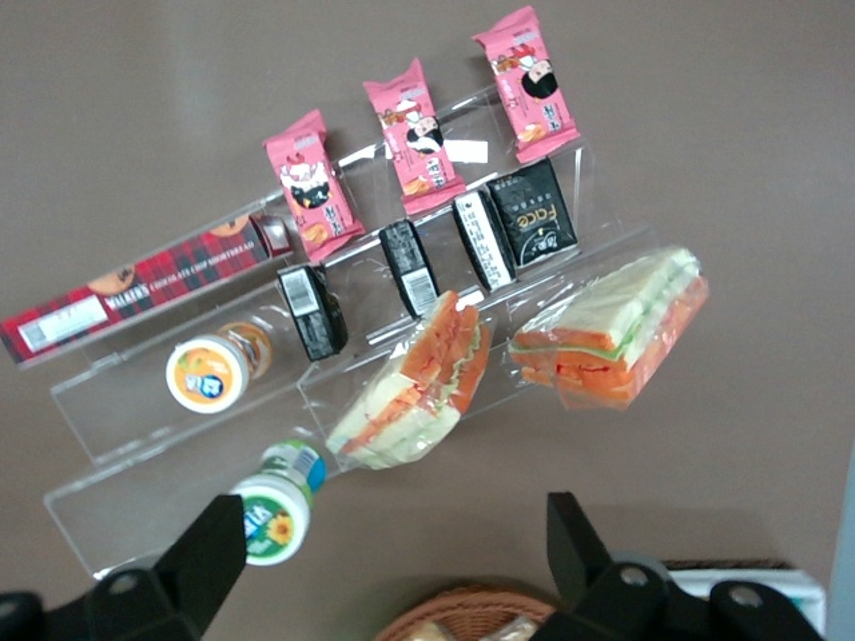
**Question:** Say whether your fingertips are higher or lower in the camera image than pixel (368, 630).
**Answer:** higher

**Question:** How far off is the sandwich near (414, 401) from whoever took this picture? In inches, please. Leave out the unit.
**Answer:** 11.5

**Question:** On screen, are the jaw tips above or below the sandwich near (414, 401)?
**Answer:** below

